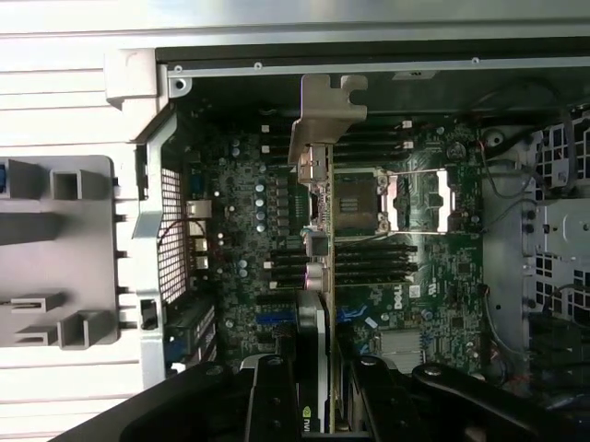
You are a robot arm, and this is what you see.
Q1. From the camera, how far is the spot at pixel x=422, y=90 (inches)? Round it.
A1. The spot at pixel x=422, y=90 is at a depth of 12 in.

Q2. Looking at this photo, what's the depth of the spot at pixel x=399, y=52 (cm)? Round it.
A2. The z-distance from the camera to the spot at pixel x=399, y=52 is 23 cm.

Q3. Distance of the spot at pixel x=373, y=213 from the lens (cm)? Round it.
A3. Relative to the camera, the spot at pixel x=373, y=213 sits at a depth of 38 cm.

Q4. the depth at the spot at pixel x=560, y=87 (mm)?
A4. The spot at pixel x=560, y=87 appears at a camera distance of 294 mm.

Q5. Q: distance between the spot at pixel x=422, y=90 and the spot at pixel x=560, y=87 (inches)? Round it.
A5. In the real scene, the spot at pixel x=422, y=90 and the spot at pixel x=560, y=87 are separated by 4 in, point to point.

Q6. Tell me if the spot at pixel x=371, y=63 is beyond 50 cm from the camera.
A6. no

